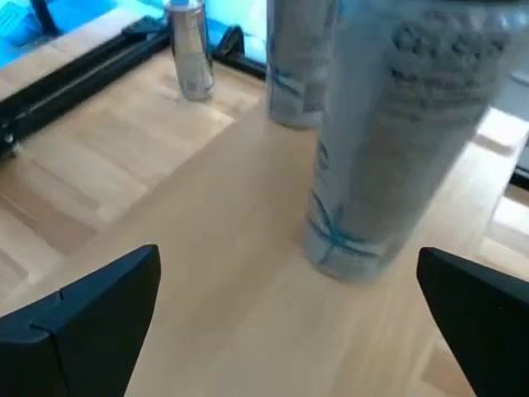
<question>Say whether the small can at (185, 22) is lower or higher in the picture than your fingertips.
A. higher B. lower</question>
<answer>A.</answer>
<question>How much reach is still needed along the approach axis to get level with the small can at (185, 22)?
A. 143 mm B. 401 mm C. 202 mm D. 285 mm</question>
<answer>B.</answer>
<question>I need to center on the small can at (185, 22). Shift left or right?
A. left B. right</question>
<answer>A.</answer>
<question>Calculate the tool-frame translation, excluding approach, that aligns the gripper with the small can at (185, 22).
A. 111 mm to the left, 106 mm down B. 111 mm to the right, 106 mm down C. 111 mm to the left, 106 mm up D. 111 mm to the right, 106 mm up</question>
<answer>C.</answer>
